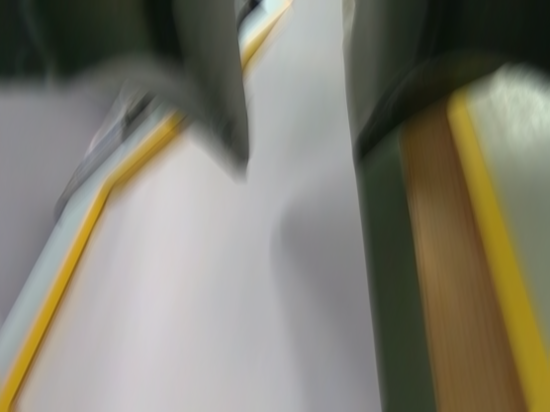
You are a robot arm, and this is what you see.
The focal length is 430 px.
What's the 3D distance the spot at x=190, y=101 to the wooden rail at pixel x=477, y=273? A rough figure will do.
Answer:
7 centimetres.
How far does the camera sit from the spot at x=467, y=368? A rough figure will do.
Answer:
7 centimetres.
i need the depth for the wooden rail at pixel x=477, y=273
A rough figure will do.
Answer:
8 centimetres.
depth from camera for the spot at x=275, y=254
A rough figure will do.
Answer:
15 centimetres.
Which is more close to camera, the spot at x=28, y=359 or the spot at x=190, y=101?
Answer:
The spot at x=190, y=101.
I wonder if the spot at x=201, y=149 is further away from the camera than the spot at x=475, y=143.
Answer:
Yep.
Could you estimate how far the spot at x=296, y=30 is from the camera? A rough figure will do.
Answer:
25 centimetres.
